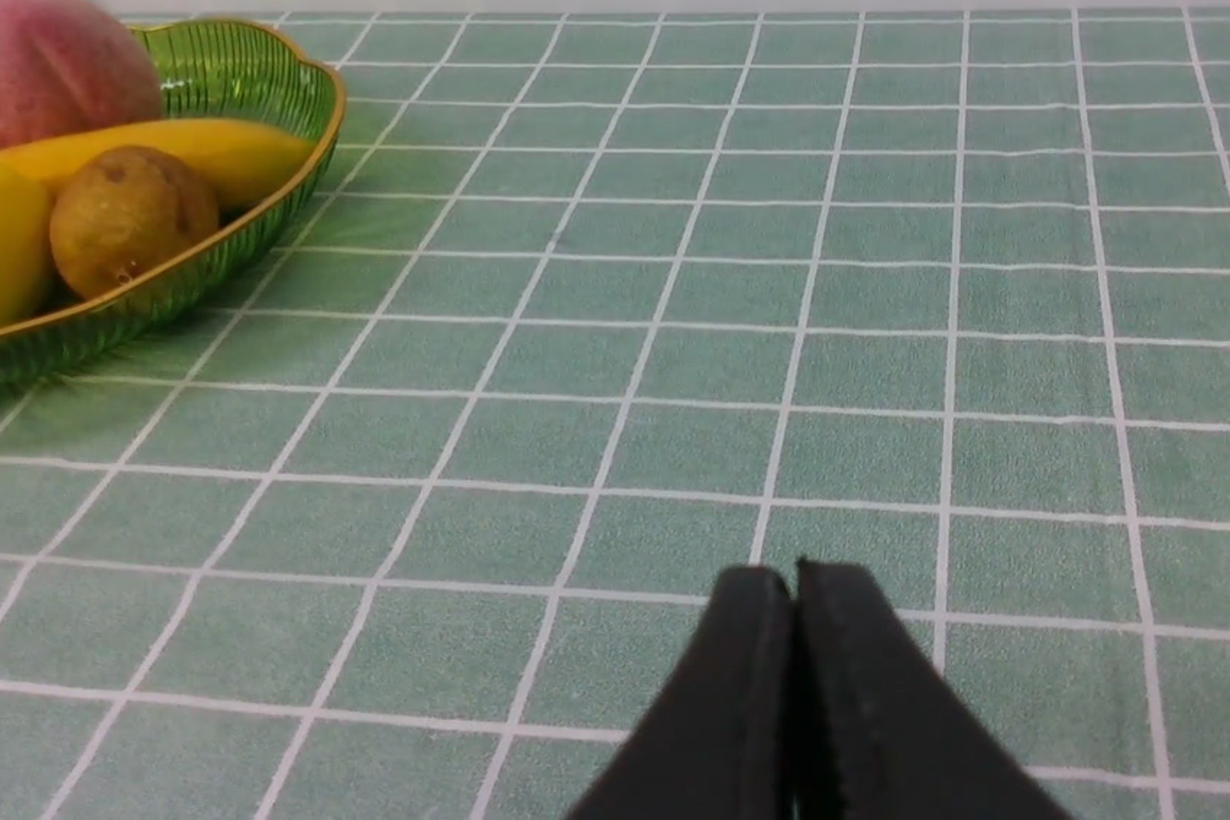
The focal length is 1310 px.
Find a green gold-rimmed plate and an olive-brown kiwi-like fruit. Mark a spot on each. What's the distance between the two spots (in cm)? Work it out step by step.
Green gold-rimmed plate: pixel (227, 62), depth ~ 55.7 cm
Olive-brown kiwi-like fruit: pixel (132, 219), depth ~ 42.0 cm
Offset in the image plane ~ 8.1 cm
Depth offset = 55.7 - 42.0 = 13.7 cm
Total distance = sqrt(offset in the image plane**2 + depth offset**2) = sqrt(8.1**2 + 13.7**2) = 15.9 cm
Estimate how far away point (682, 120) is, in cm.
55.0
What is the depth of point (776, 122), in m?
0.544
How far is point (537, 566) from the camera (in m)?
0.350
